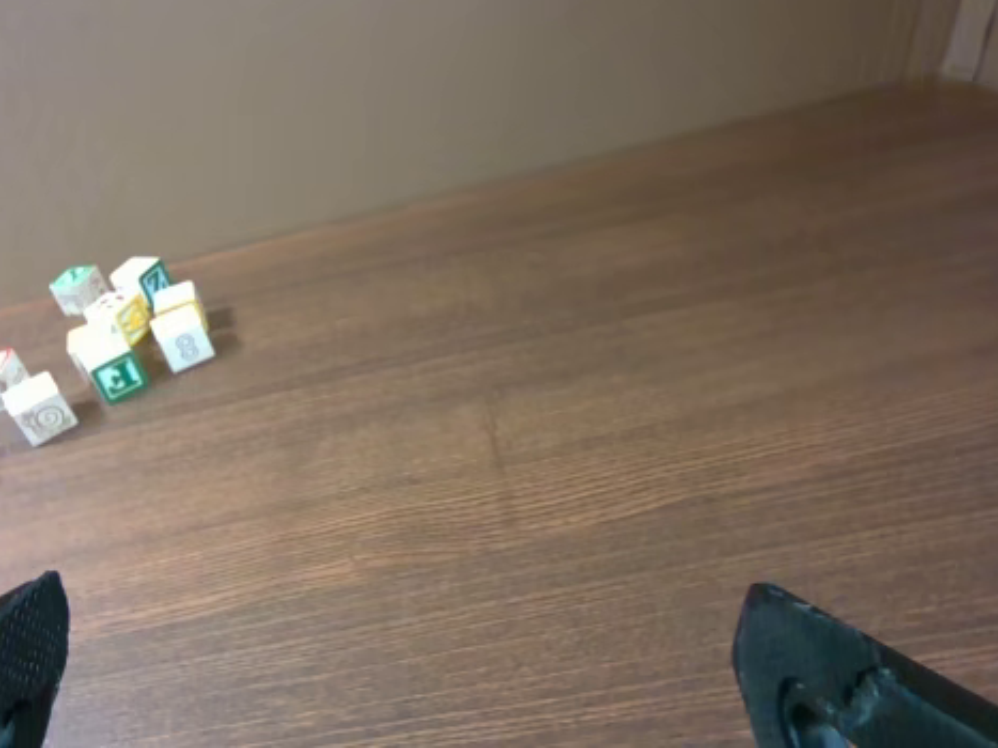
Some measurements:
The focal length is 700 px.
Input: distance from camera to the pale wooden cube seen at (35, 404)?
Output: Approximately 421 mm.
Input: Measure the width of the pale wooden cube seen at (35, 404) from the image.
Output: Probably around 30 mm.
